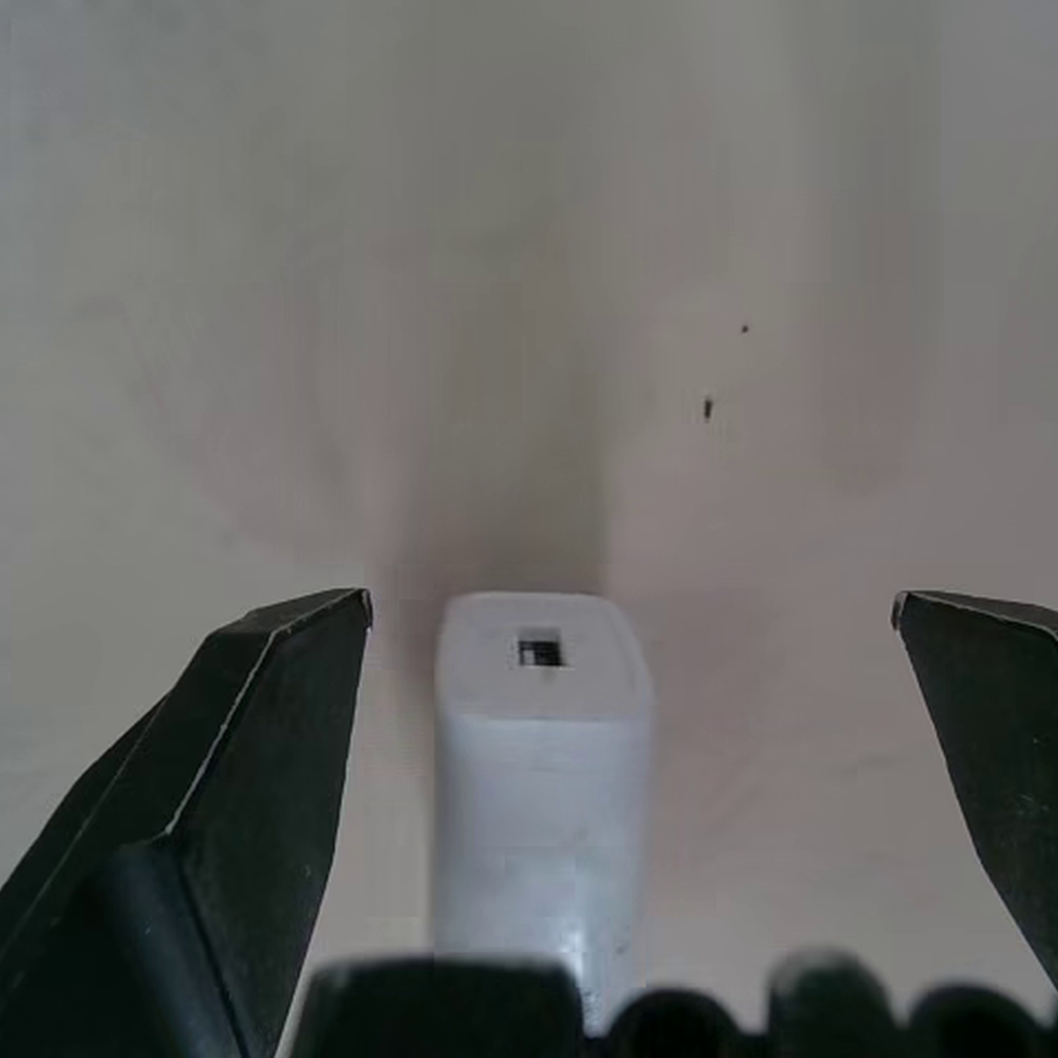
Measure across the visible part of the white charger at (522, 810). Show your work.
True size: about 2.4 cm
Edge pixels: (436, 809), (644, 813)
Size in pixels = sqrt((644 - 436)^2 + (813 - 809)^2) = 208 px
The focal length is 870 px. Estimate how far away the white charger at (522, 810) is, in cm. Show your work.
Depth = focal length * true size / size in pixels = 870 * 2.4 / 208 = 10.0 cm
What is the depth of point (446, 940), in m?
0.10
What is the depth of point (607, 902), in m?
0.10
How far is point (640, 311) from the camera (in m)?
0.12
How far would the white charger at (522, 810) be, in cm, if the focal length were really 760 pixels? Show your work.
Depth = focal length * true size / size in pixels = 760 * 2.4 / 208 = 8.8 cm
